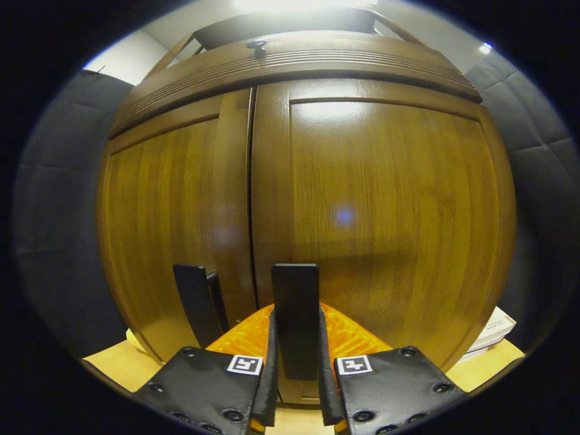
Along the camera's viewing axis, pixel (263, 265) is 15 cm out.
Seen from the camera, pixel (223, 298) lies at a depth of 16 cm.
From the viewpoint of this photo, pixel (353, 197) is 14 cm away.
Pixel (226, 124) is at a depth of 15 cm.
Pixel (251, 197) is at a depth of 15 cm.
